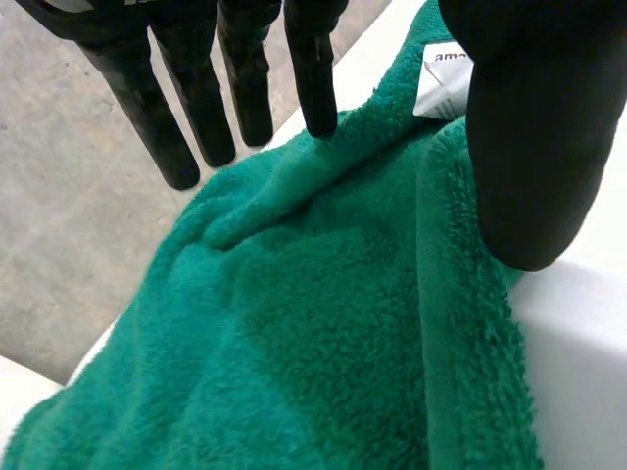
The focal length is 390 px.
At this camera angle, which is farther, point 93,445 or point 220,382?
point 93,445

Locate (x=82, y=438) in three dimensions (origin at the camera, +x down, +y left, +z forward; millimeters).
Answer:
(93, 108, 177)

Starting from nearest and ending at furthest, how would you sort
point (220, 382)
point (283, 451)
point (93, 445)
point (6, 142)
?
1. point (283, 451)
2. point (220, 382)
3. point (93, 445)
4. point (6, 142)

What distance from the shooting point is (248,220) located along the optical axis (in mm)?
205

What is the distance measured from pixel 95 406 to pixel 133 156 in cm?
34.6

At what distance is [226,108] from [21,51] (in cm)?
22.0

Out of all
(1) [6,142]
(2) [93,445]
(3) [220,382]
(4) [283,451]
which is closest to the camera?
(4) [283,451]

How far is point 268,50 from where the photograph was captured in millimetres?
519

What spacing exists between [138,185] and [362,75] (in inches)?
11.53

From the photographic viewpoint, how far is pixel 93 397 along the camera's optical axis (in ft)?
0.64

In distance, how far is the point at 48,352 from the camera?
1.467ft

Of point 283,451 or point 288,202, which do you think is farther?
point 288,202

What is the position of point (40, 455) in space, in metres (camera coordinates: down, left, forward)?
(0.106, 0.134, 0.187)

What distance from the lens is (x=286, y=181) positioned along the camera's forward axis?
7.33 inches

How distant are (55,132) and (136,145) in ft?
0.27

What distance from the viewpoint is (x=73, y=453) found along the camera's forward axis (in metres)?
0.17

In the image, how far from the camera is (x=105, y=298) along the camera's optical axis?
46.8 cm

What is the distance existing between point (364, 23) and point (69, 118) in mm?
427

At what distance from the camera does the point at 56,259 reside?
1.439 feet

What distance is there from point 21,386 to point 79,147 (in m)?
0.26

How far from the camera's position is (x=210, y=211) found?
24.2cm

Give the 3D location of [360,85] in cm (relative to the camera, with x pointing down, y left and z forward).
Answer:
(-15.1, -4.5, 37.8)

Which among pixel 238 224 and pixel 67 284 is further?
pixel 67 284
